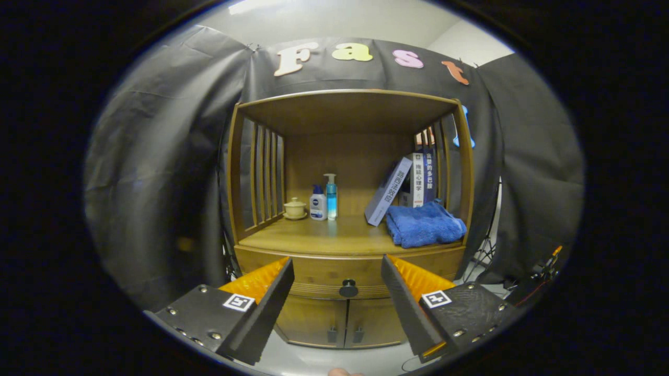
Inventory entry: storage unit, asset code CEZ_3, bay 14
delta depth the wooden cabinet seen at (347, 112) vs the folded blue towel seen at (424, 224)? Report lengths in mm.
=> 101 mm.
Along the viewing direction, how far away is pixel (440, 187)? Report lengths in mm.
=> 451 mm.
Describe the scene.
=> A wooden cabinet with an open shelf stands in front of black sheeting, with a few household items and books on it. Colourful letters hang above it. Two dark gripper jaws with orange inserts reach in from the bottom of the view.
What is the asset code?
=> CEZ_3
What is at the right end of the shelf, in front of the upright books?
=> It is a crumpled blue cloth that looks like a towel.
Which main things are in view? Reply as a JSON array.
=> ["wooden cabinet", "lidded cup", "white and blue bottle", "pump bottle", "books", "blue cloth", "colourful letters", "black sheeting", "gripper jaws"]
